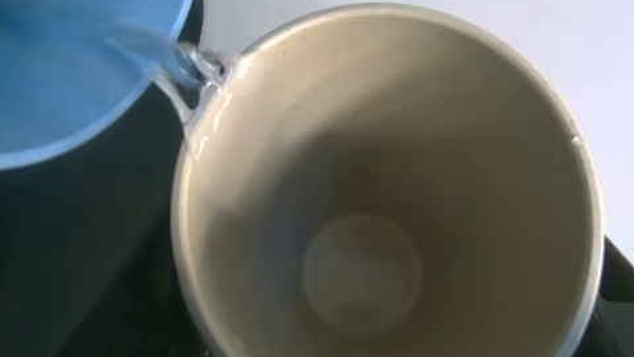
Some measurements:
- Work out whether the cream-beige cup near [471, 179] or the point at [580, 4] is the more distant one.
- The point at [580, 4] is more distant.
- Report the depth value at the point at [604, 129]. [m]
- It's 0.313 m away.
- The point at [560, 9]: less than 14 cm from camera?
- nope
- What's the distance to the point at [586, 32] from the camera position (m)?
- The point at [586, 32] sits about 0.320 m away.
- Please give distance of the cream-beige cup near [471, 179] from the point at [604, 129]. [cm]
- I'd say 27.2 cm.
